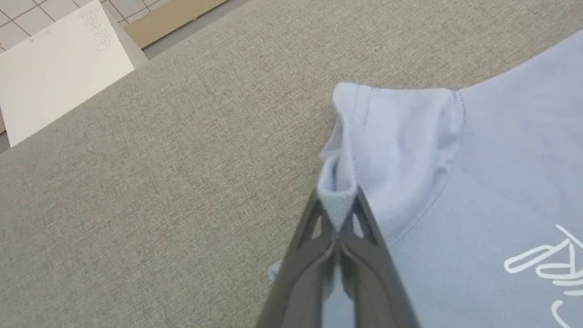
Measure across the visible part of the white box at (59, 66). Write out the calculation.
True span ≈ 22.4 cm
Endpoints: (0, 104), (122, 28)
Apparent span = √((122 − 0)² + (104 − 28)²) = 144 px
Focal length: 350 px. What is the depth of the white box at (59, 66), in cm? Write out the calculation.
Distance = focal length × true span / apparent span = 350 × 22.4 / 144 = 54.4 cm
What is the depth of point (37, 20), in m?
0.558
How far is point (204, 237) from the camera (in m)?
0.181
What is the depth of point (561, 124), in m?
0.181
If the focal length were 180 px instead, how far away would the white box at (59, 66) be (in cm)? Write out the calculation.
Distance = focal length × true span / apparent span = 180 × 22.4 / 144 = 28.0 cm
